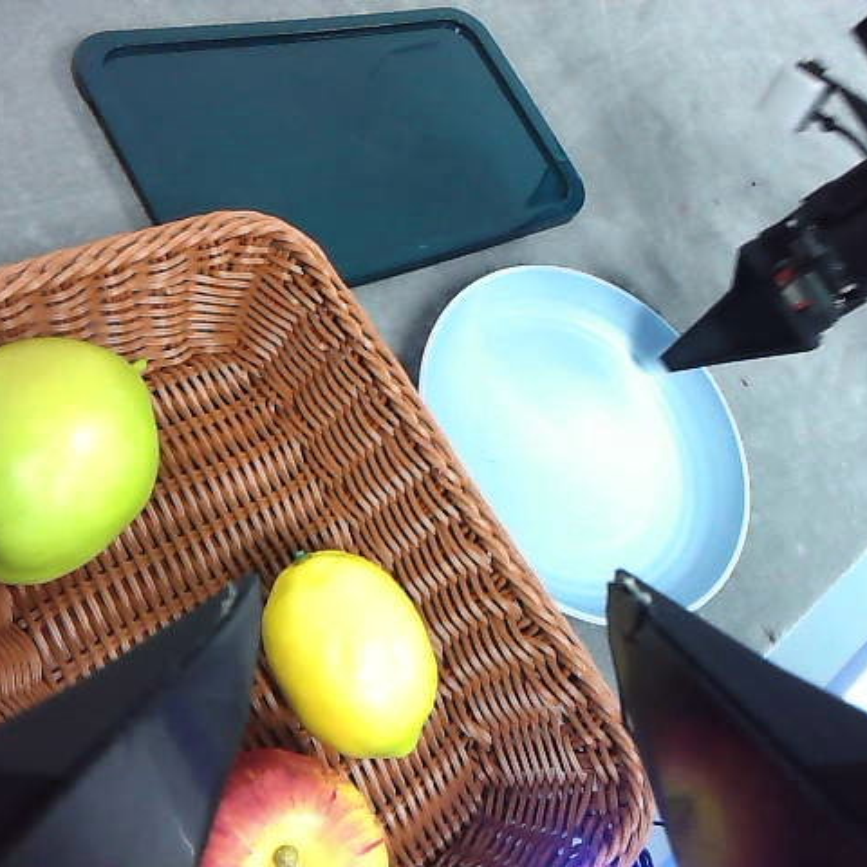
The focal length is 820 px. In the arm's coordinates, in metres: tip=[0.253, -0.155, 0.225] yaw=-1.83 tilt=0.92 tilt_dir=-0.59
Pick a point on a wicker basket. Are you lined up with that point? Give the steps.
Wicker basket: at (304, 443)
Going straight down, the gripper lands at: (213, 763)
Offset right in the picture ≈ 0.020 m
Offset up in the picture ≈ 0.131 m
Picture right, in the arm's axes = (cos(yaw), sin(yaw)) = (cos(-1.83), sin(-1.83)) = (-0.256, -0.967)
Picture up, in the arm's axes = (-sin(yaw), cos(yaw)) = (0.967, -0.256)
Move = offset right × picture right + offset up × picture up = 0.020 × (-0.256, -0.967) + 0.131 × (0.967, -0.256) = (0.122, -0.053) m
Goal = tip + move = (0.253, -0.155) + (0.122, -0.053) = (0.375, -0.208) m
Distance to move = √(0.122² + (-0.053)²) = 0.133 m
Lined up (within 0.02 m)? 0.133 ≥ 0.02, so no
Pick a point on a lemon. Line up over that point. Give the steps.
Lemon: at (344, 633)
Going straight down, the gripper lands at: (213, 763)
Offset right in the picture ≈ 0.030 m
Offset up in the picture ≈ 0.036 m
Picture right, in the arm's axes = (cos(yaw), sin(yaw)) = (cos(-1.83), sin(-1.83)) = (-0.256, -0.967)
Picture up, in the arm's axes = (-sin(yaw), cos(yaw)) = (0.967, -0.256)
Move = offset right × picture right + offset up × picture up = 0.030 × (-0.256, -0.967) + 0.036 × (0.967, -0.256) = (0.027, -0.038) m
Goal = tip + move = (0.253, -0.155) + (0.027, -0.038) = (0.280, -0.193) m
Distance to move = √(0.027² + (-0.038)²) = 0.047 m
Lined up before moving (within 0.02 m)? 0.047 ≥ 0.02, so no
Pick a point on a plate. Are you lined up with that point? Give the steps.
Plate: at (605, 459)
Going straight down, the gripper lands at: (213, 763)
Offset right in the picture ≈ 0.193 m
Offset up in the picture ≈ 0.164 m
Picture right, in the arm's axes = (cos(yaw), sin(yaw)) = (cos(-1.83), sin(-1.83)) = (-0.256, -0.967)
Picture up, in the arm's axes = (-sin(yaw), cos(yaw)) = (0.967, -0.256)
Move = offset right × picture right + offset up × picture up = 0.193 × (-0.256, -0.967) + 0.164 × (0.967, -0.256) = (0.109, -0.229) m
Goal = tip + move = (0.253, -0.155) + (0.109, -0.229) = (0.362, -0.384) m
Distance to move = √(0.109² + (-0.229)²) = 0.254 m
Lined up (within 0.02 m)? 0.254 ≥ 0.02, so no
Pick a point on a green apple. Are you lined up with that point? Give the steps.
Green apple: at (35, 447)
Going straight down, the gripper lands at: (213, 763)
Offset right in the picture ≈ -0.077 m
Offset up in the picture ≈ 0.078 m
Picture right, in the arm's axes = (cos(yaw), sin(yaw)) = (cos(-1.83), sin(-1.83)) = (-0.256, -0.967)
Picture up, in the arm's axes = (-sin(yaw), cos(yaw)) = (0.967, -0.256)
Move = offset right × picture right + offset up × picture up = -0.077 × (-0.256, -0.967) + 0.078 × (0.967, -0.256) = (0.095, 0.054) m
Goal = tip + move = (0.253, -0.155) + (0.095, 0.054) = (0.348, -0.101) m
Distance to move = √(0.095² + 0.054²) = 0.109 m
Lined up (within 0.02 m)? 0.109 ≥ 0.02, so no
